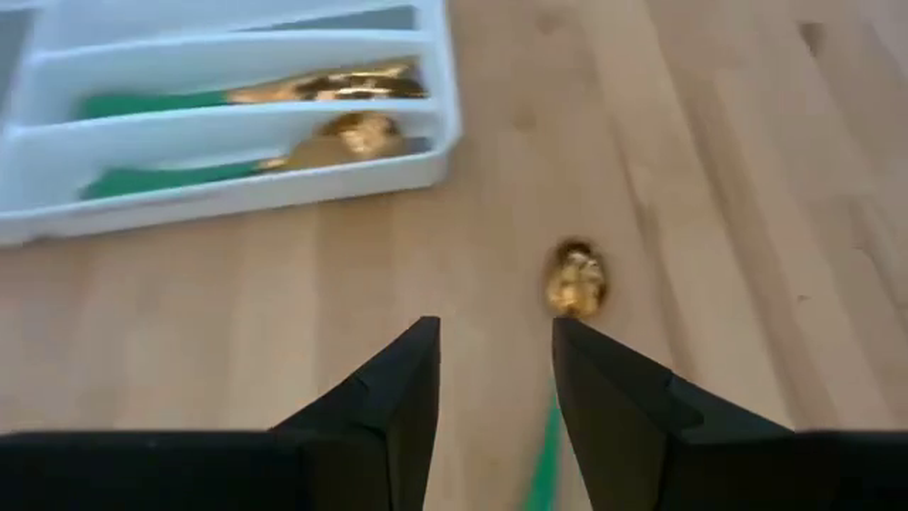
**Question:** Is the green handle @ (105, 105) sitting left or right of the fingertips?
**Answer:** Left.

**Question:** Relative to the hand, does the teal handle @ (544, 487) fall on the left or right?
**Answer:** Right.

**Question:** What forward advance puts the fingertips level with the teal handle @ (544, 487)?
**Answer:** 6.9 cm.

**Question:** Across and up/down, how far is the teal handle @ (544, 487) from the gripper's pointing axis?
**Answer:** Right: 3.0 cm / down: 11.8 cm.

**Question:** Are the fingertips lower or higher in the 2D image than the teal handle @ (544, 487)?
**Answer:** Higher.

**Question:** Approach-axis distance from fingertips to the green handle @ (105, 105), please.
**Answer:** 22.5 cm.

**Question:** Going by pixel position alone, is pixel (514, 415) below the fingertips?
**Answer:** Yes.

